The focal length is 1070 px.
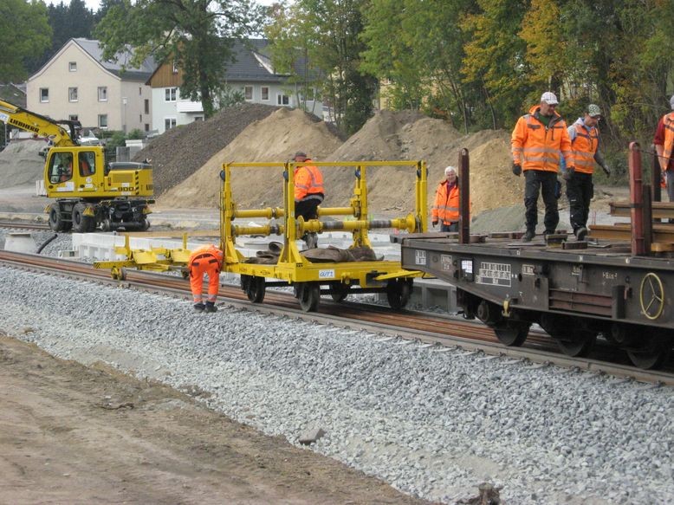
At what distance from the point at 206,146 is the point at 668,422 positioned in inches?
1828

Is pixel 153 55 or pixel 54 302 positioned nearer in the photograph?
pixel 54 302

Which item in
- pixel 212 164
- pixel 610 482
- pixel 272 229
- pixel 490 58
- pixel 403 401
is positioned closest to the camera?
pixel 610 482

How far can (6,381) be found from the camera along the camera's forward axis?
11398mm

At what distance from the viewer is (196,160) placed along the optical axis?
2042 inches

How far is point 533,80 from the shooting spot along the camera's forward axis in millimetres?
34281

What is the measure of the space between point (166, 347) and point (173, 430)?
3913mm

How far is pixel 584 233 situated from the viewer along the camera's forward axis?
34.1 ft

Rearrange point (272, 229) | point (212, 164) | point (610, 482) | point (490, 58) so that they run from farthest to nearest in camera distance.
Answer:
1. point (212, 164)
2. point (490, 58)
3. point (272, 229)
4. point (610, 482)

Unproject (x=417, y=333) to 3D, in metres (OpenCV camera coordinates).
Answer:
(0.87, 0.89, 11.67)

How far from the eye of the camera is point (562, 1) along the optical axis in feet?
111

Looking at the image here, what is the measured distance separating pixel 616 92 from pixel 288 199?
21455 mm

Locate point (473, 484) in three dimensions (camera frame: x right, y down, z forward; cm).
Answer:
(96, 164, 755)

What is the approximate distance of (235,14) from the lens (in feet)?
192

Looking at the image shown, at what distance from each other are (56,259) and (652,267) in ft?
55.0

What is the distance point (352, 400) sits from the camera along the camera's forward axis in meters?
9.88

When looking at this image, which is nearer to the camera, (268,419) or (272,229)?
(268,419)

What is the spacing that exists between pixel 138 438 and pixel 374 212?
26.8 meters

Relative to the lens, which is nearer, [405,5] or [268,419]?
[268,419]

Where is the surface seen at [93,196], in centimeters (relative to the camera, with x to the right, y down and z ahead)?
(-713, -165, 3127)

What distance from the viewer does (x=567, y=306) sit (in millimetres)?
9312

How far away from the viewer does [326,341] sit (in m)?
11.6

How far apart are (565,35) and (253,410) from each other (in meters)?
25.4
